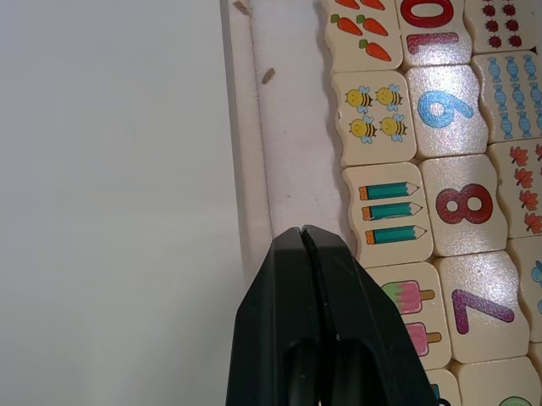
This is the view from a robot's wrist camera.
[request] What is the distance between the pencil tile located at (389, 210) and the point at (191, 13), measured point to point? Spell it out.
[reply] one hundred six millimetres
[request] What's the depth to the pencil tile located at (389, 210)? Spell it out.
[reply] one hundred seventeen millimetres
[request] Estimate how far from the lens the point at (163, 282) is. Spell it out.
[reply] one hundred thirteen millimetres
